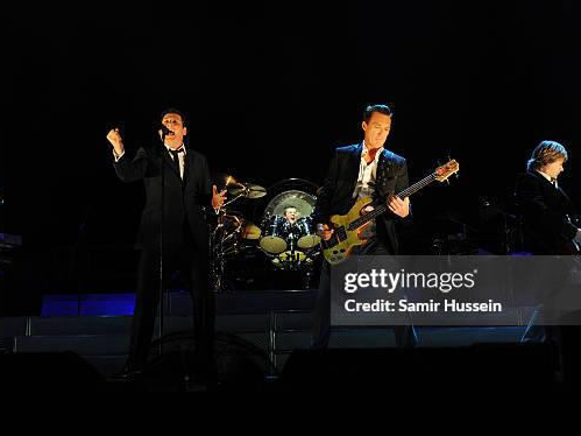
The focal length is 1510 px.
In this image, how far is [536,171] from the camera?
12.0m

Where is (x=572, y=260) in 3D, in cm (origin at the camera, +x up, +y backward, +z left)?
(-32, -1132, -210)

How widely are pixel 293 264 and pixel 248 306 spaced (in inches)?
184

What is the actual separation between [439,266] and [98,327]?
4.36m

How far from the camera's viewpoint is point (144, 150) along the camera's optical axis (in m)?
11.3

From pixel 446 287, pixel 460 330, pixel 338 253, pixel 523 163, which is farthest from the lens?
pixel 523 163

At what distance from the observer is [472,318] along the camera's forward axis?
14819 mm

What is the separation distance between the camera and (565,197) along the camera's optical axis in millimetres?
11871

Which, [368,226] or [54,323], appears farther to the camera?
[54,323]

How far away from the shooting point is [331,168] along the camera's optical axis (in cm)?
1158

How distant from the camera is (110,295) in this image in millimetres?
21026

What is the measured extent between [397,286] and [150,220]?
2359mm

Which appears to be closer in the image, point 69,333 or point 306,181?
point 69,333

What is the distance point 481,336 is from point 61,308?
838 cm

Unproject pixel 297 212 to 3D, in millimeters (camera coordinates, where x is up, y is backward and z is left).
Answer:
(76, -22036, -102)

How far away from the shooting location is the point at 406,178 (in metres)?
11.3

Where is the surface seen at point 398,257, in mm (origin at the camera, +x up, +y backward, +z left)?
(-291, -11311, -808)

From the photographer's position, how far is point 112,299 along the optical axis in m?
20.8

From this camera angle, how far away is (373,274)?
11.5 metres

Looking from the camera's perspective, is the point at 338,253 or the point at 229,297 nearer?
the point at 338,253

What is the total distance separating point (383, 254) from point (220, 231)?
9335 millimetres

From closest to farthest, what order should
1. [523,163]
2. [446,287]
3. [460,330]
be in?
1. [460,330]
2. [446,287]
3. [523,163]

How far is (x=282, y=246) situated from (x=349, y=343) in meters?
7.38
